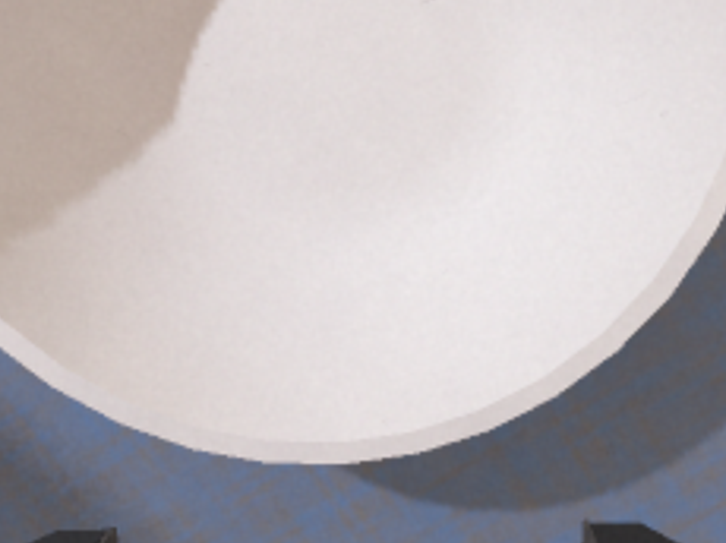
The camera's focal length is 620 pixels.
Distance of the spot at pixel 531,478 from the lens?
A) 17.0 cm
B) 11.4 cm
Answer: B
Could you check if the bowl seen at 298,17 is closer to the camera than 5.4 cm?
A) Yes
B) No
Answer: B
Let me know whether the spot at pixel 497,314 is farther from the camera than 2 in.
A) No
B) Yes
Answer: B
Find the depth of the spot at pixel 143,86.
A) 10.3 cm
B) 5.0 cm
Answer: A
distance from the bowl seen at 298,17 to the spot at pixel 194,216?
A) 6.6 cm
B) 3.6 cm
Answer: B
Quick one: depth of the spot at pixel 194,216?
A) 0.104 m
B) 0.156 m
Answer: A
